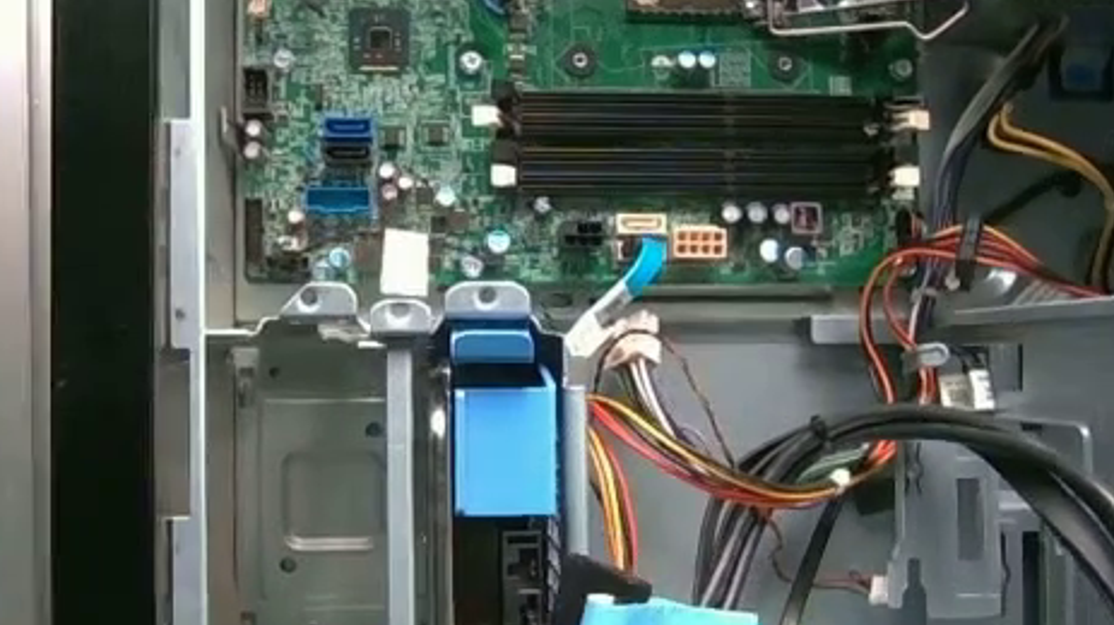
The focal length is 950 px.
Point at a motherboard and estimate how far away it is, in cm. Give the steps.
Pixel: (535, 46)
Edges: (243, 13), (909, 21)
Size in pixels = sqrt((909 - 243)^2 + (21 - 13)^2) = 666 px
Real size: about 23.8 cm
Distance from the camera = focal length * real size / size in pixels = 950 * 23.8 / 666 = 33.9 cm
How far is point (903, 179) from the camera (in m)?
0.33
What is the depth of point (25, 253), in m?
0.35
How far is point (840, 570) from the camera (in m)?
0.36
